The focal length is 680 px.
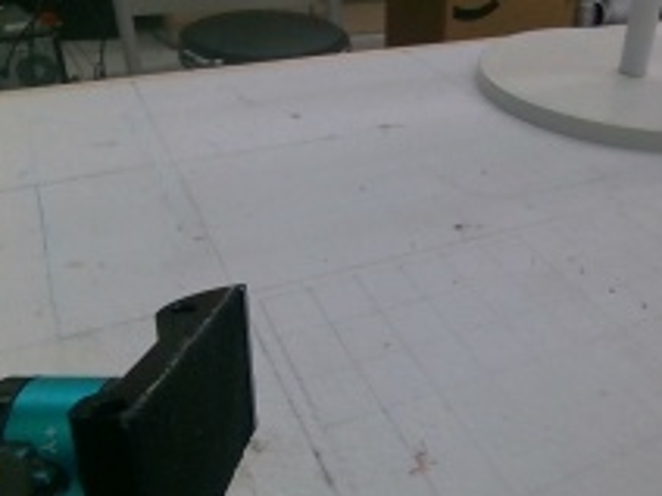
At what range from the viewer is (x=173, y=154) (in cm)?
38.2

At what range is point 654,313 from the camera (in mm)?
252

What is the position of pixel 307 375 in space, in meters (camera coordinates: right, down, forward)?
(-0.008, 0.044, 0.231)

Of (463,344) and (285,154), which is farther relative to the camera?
(285,154)

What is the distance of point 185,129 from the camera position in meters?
0.409

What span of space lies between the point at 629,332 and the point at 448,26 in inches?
66.81

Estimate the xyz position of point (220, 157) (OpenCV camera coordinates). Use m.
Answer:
(-0.058, -0.047, 0.377)

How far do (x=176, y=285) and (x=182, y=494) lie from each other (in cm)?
20.4

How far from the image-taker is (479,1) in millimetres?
1840

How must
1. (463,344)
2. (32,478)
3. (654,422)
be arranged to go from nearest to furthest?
1. (32,478)
2. (654,422)
3. (463,344)

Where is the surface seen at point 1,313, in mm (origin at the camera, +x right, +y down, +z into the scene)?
(-122, 25, 268)

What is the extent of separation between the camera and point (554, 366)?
22.9 cm

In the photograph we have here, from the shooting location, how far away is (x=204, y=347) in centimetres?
9.0

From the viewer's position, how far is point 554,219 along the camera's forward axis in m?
0.314

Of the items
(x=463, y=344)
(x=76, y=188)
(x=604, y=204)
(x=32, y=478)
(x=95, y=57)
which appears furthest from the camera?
(x=95, y=57)

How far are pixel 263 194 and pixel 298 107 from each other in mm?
114

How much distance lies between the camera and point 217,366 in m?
0.094

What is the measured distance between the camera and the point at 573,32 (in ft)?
1.772

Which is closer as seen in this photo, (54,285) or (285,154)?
(54,285)

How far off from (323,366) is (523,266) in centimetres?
10.2

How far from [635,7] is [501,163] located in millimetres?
167

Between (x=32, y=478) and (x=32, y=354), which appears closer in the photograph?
(x=32, y=478)

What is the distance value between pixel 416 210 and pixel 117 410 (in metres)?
0.263
